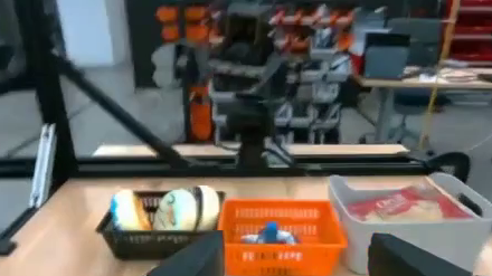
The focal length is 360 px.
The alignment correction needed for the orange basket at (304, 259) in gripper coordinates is 4.2cm to the right and 18.0cm down.
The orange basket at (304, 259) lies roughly 32.9cm from the fingertips.
